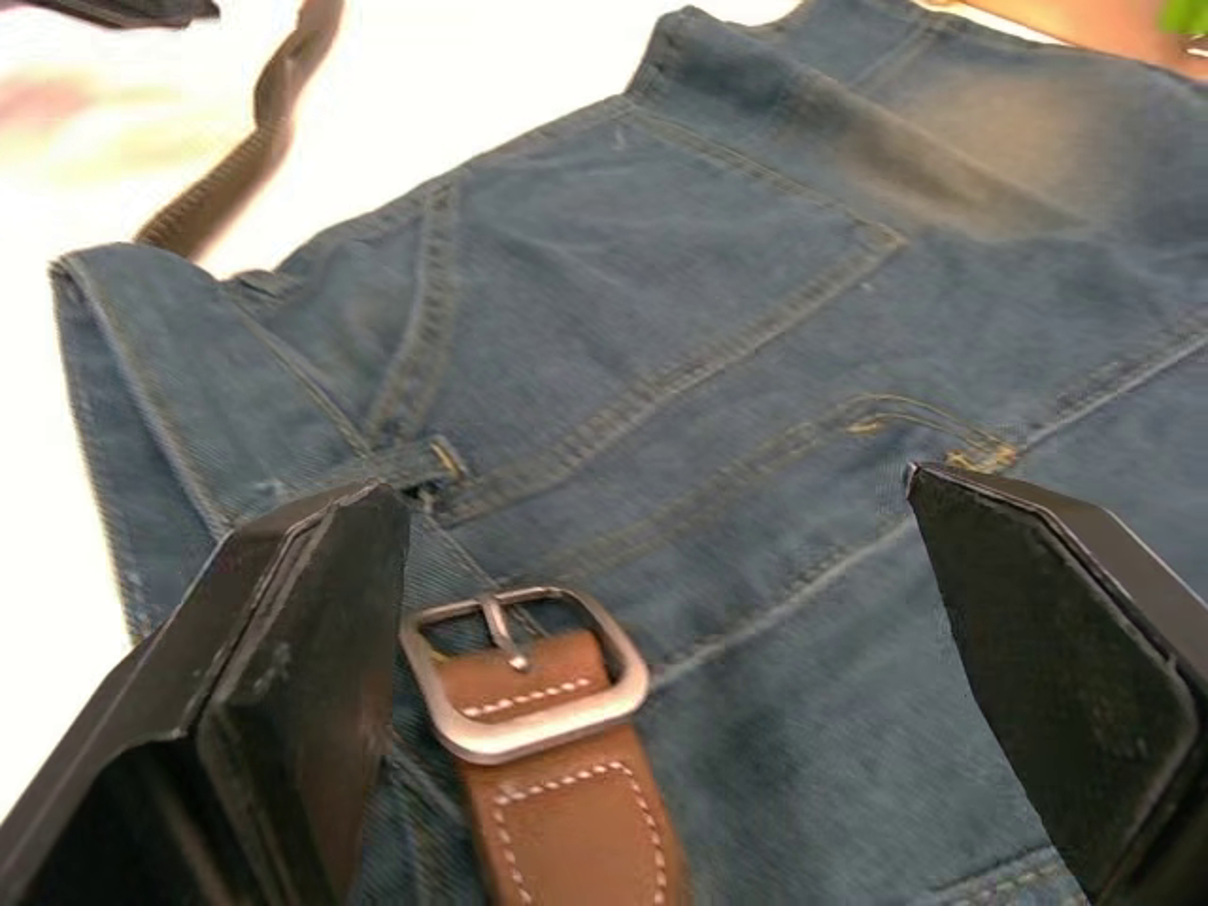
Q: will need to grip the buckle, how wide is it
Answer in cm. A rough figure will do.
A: About 4 cm across.
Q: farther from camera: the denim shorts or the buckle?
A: The denim shorts sits farther back.
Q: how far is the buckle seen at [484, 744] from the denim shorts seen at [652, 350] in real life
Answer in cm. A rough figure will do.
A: My estimate is 14 cm.
